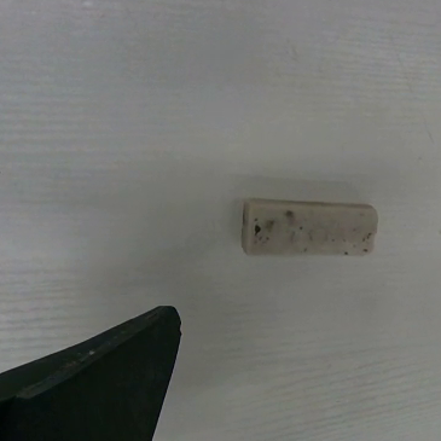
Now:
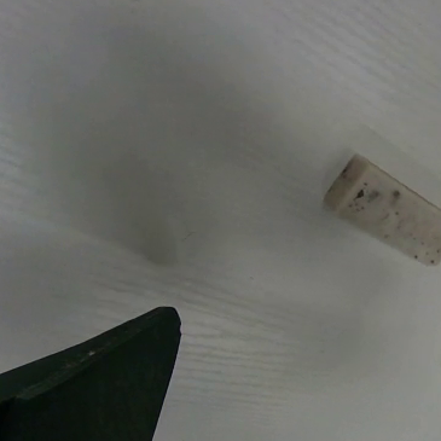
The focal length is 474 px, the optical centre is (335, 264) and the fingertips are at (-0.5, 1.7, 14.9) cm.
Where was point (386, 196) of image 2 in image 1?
[280, 219]
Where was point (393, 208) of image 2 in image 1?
[295, 225]
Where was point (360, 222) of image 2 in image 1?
[274, 250]
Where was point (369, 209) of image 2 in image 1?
[274, 237]
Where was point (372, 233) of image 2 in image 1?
[291, 253]
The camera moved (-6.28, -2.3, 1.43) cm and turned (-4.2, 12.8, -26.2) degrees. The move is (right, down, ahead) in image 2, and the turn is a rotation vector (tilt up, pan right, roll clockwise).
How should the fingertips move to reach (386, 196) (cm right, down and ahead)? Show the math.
Same point in image 1: (280, 219)
Lens distortion: small
Without the rotation = (280, 219) rotated by (4.2, -12.8, 26.2) degrees = (206, 136)
Parallax in x = 206 − 386 = -180 px
Pixels from centre = 206 − 335 = -129 px
Depth = (focal length × move right − pixels from centre × move ahead) ÷ parallax = (474 × (-6.28) − (-129) × 1.43) ÷ (-180) = (-2976.72 − (-184.47)) ÷ (-180) = -2792.25 ÷ (-180) = 15.5 cm
Right of the camera = (x − centre x) × depth ÷ focal length = (386 − 335) × 15.5 ÷ 474 = 1.7 cm
Down from the camera = (y − centre y) × depth ÷ focal length = (196 − 264) × 15.5 ÷ 474 = -2.2 cm
From the fingertips = (right, down, depth) − fingertips = (1.7, -2.2, 15.5) − (-0.5, 1.7, 14.9) = (2.2, -3.9, 0.6) cm
Would closing now pinch that exact spot? no
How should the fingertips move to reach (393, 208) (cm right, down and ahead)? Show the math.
Same point in image 1: (295, 225)
Lens distortion: small
Without the rotation = (295, 225) rotated by (4.2, -12.8, 26.2) degrees = (218, 149)
Parallax in x = 218 − 393 = -175 px
Pixels from centre = 218 − 335 = -117 px
Depth = (focal length × move right − pixels from centre × move ahead) ÷ parallax = (474 × (-6.28) − (-117) × 1.43) ÷ (-175) = (-2976.72 − (-167.31)) ÷ (-175) = -2809.41 ÷ (-175) = 16.1 cm
Right of the camera = (x − centre x) × depth ÷ focal length = (393 − 335) × 16.1 ÷ 474 = 2.0 cm
Down from the camera = (y − centre y) × depth ÷ focal length = (208 − 264) × 16.1 ÷ 474 = -1.9 cm
From the fingertips = (right, down, depth) − fingertips = (2.0, -1.9, 16.1) − (-0.5, 1.7, 14.9) = (2.5, -3.6, 1.2) cm
Would closing now pinch that exact spot? no
